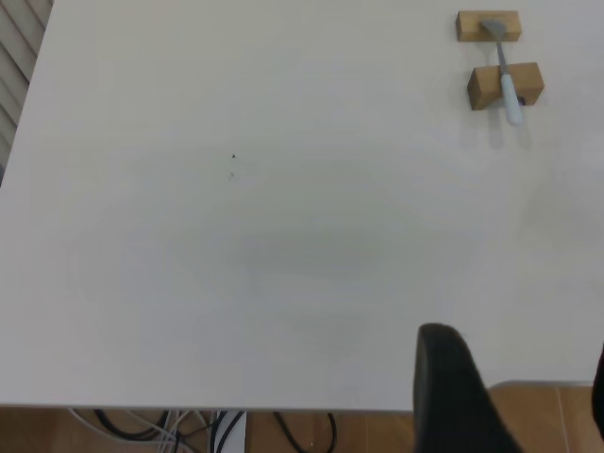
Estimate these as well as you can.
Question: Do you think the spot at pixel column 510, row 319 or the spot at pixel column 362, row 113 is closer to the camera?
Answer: the spot at pixel column 510, row 319

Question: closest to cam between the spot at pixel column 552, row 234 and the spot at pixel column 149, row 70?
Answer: the spot at pixel column 552, row 234

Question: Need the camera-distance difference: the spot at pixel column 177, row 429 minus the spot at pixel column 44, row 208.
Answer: 20.7 inches

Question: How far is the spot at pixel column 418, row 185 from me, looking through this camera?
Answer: 21.2 inches

